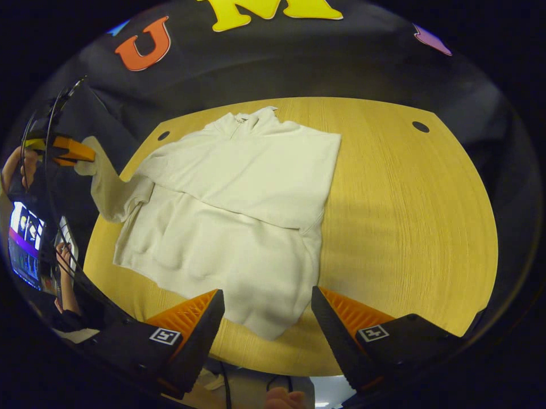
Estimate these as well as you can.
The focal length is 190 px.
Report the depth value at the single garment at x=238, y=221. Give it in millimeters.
281 mm.
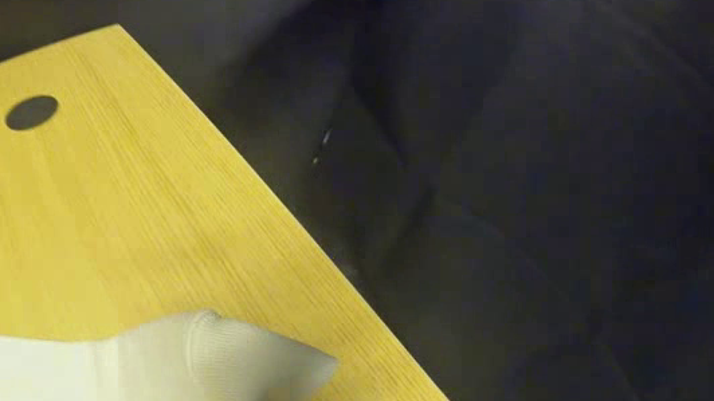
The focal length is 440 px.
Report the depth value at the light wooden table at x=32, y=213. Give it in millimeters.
242 mm.
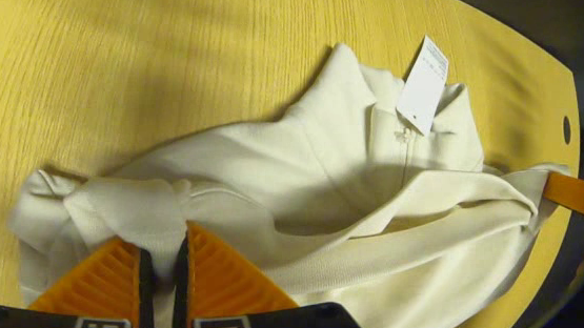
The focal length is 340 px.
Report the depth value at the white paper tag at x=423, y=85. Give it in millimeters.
261 mm.
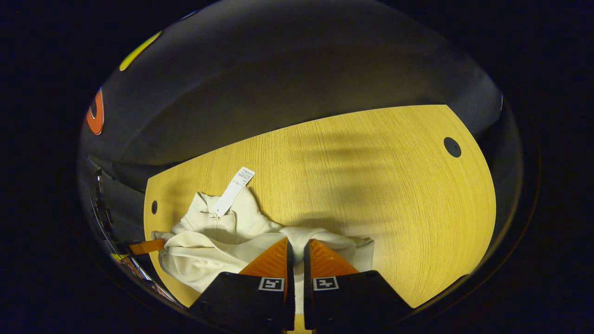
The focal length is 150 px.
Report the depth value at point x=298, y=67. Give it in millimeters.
170 mm.
